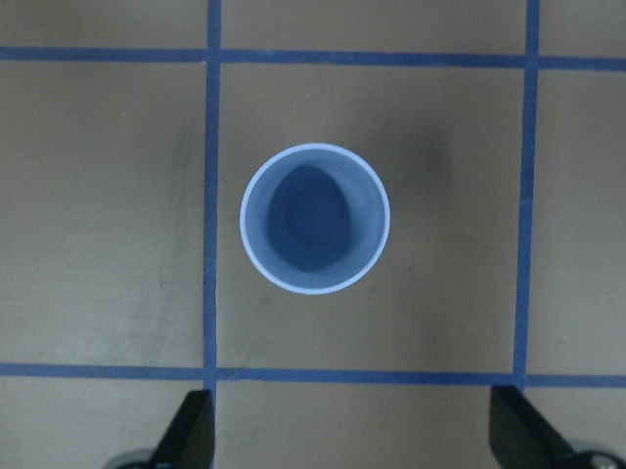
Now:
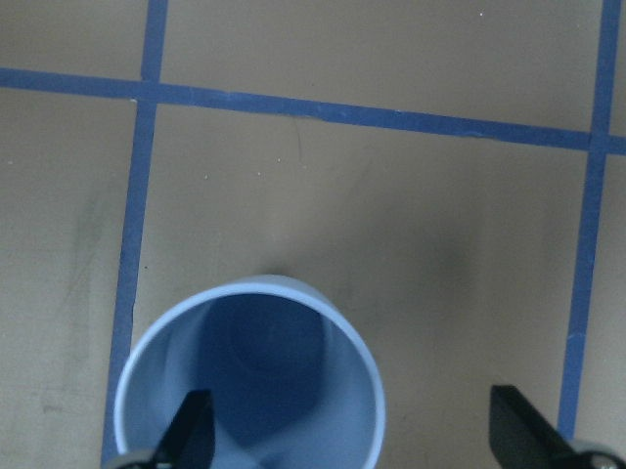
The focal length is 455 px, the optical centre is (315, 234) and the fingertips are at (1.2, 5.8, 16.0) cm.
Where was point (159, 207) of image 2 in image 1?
[228, 137]
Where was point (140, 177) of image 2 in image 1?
[213, 117]
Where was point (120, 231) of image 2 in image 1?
[203, 156]
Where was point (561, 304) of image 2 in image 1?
[514, 180]
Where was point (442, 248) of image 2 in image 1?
[426, 147]
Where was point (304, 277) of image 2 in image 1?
[332, 176]
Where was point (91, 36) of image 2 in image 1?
[170, 19]
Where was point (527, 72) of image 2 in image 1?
[478, 15]
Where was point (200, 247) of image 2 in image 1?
[258, 162]
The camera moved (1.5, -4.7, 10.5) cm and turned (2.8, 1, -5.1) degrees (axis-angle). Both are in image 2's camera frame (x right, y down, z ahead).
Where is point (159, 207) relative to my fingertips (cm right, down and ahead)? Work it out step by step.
Same point in image 1: (228, 137)
Lens distortion: small
With the camera's turn undone = (228, 137) rotated by (-2.8, -1, 5.1) degrees = (229, 152)
Parallax in x = 229 - 159 = 70 px
Pixels from centre = 229 - 315 = -86 px
Depth = (focal length * move right - pixels from centre * move ahead) / parallax = (455 * 1.5 - (-86) * 10.5) / 70 = (682.5 - (-903)) / 70 = 1585.5 / 70 = 22.6 cm
Right of the camera = (x - centre x) * depth / focal length = (159 - 315) * 22.6 / 455 = -7.7 cm
Down from the camera = (y - centre y) * depth / focal length = (207 - 234) * 22.6 / 455 = -1.3 cm
From the fingertips = (right, down, depth) - fingertips = (-7.7, -1.3, 22.6) - (1.2, 5.8, 16.0) = (-8.9, -7.1, 6.6) cm
Would the fingertips close on that exact spot? no
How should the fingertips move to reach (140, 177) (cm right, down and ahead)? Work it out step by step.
Same point in image 1: (213, 117)
Lens distortion: small
With the camera's turn undone = (213, 117) rotated by (-2.8, -1, 5.1) degrees = (216, 131)
Parallax in x = 216 - 140 = 76 px
Pixels from centre = 216 - 315 = -99 px
Depth = (focal length * move right - pixels from centre * move ahead) / parallax = (455 * 1.5 - (-99) * 10.5) / 76 = (682.5 - (-1039.5)) / 76 = 1722 / 76 = 22.7 cm
Right of the camera = (x - centre x) * depth / focal length = (140 - 315) * 22.7 / 455 = -8.7 cm
Down from the camera = (y - centre y) * depth / focal length = (177 - 234) * 22.7 / 455 = -2.8 cm
From the fingertips = (right, down, depth) - fingertips = (-8.7, -2.8, 22.7) - (1.2, 5.8, 16.0) = (-9.9, -8.6, 6.7) cm
Would the fingertips close on that exact spot? no
